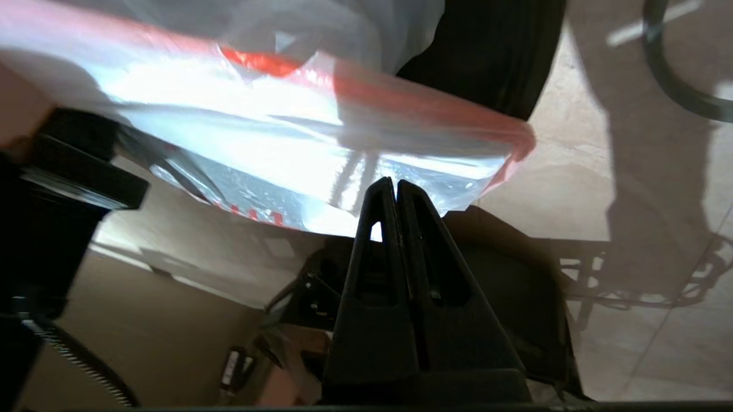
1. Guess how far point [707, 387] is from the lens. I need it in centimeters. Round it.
78 centimeters
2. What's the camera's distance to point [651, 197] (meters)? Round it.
0.48 meters
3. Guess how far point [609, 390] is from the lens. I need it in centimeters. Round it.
93 centimeters
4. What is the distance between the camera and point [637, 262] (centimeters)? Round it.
58 centimeters
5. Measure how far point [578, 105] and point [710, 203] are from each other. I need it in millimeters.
224 millimeters
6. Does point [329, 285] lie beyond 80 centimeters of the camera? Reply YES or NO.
NO
